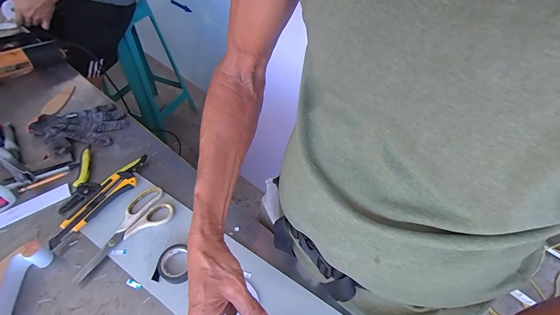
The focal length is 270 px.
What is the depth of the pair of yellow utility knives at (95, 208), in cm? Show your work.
Edge pixels: (48, 245), (134, 175)
True size ≈ 20.4 cm
Size in the image = sqrt((134 - 48)^2 + (245 - 175)^2) = 111 px
Depth = focal length * true size / size in the image = 270 * 20.4 / 111 = 49.6 cm
